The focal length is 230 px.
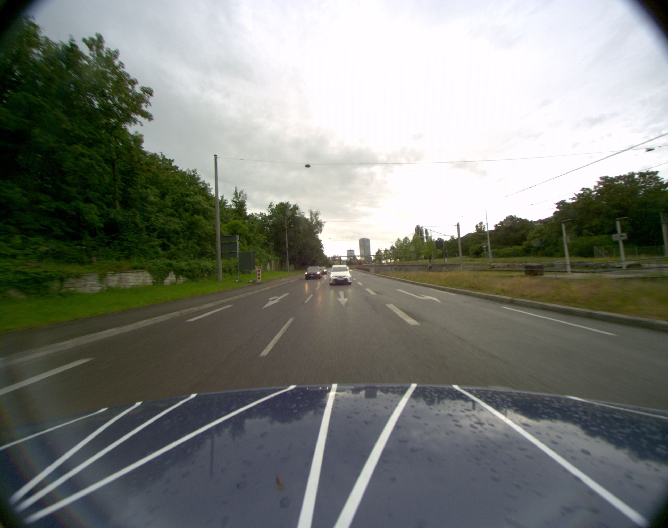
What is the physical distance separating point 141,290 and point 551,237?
7140 cm

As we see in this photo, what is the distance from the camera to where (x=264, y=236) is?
4787 cm

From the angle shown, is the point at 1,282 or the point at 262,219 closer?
the point at 1,282

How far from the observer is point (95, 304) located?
29.9ft

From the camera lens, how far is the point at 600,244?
128ft

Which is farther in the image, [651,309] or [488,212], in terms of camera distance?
[488,212]

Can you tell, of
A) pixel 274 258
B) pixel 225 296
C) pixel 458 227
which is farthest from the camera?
pixel 274 258

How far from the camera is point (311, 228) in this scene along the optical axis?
219 ft

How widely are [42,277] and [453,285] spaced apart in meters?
19.0

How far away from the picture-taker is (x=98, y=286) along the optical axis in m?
11.8

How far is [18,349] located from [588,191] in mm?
76440

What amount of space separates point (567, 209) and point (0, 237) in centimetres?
7168

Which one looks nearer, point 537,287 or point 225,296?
point 537,287

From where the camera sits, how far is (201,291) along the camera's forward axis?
13865mm

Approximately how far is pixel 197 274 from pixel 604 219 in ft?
207

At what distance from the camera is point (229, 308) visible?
32.3ft

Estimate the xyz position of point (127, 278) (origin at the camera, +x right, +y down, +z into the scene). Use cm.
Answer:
(-1193, 65, 1345)

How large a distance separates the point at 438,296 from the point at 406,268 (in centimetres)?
6301

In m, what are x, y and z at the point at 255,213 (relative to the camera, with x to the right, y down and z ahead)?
(-17.92, -11.95, 52.73)

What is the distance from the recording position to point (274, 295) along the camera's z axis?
14.2m

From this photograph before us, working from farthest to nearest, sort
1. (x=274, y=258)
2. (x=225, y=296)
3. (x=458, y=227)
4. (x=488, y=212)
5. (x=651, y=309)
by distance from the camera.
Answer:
(x=488, y=212) > (x=274, y=258) > (x=458, y=227) > (x=225, y=296) > (x=651, y=309)

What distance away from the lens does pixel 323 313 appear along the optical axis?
8.15m

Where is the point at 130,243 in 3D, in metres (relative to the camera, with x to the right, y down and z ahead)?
(-13.39, -1.53, 15.36)
